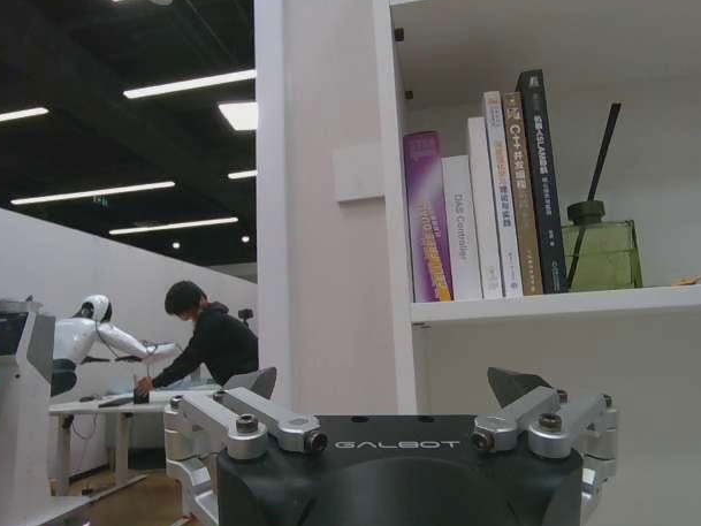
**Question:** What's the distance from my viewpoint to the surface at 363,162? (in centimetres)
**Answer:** Approx. 72.8 cm.

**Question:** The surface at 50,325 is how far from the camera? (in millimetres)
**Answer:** Approx. 2224 mm.

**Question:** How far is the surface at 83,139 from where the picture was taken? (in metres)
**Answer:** Approx. 5.575 m.

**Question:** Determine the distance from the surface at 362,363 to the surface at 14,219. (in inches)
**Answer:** Approx. 149.3 in.

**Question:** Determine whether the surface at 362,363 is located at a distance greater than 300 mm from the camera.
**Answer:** Yep.

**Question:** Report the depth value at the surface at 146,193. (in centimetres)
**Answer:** Approx. 668.0 cm.

